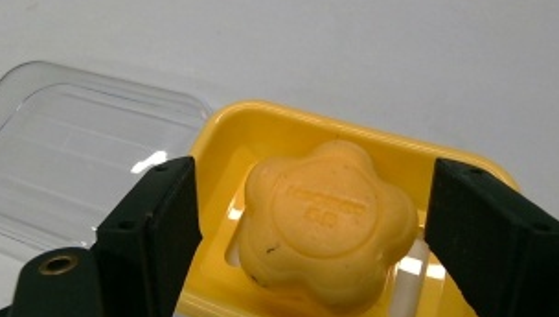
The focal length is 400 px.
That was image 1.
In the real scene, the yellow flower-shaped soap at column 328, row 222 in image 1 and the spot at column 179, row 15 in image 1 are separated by 20.0 centimetres, point to point.
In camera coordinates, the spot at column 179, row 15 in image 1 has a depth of 27.2 centimetres.
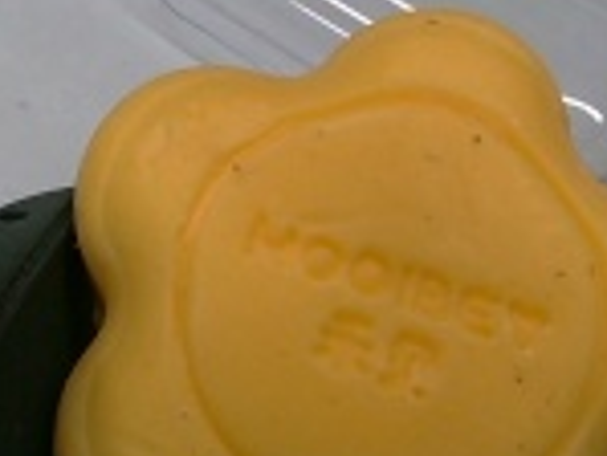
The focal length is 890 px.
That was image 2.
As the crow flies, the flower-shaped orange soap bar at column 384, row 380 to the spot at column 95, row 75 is 15.6 centimetres.
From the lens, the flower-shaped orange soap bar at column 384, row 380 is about 7.1 centimetres away.
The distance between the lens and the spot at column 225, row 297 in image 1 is 15.3 centimetres.
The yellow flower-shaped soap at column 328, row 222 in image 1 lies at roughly 13.3 centimetres from the camera.
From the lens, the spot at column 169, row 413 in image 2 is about 7.1 centimetres away.
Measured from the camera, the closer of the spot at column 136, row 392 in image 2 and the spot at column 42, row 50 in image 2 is the spot at column 136, row 392 in image 2.
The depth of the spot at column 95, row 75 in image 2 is 20.8 centimetres.
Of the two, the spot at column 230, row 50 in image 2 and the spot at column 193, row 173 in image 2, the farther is the spot at column 230, row 50 in image 2.
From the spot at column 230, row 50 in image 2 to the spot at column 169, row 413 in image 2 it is 15.2 centimetres.
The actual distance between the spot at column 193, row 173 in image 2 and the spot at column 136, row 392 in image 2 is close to 1.9 centimetres.
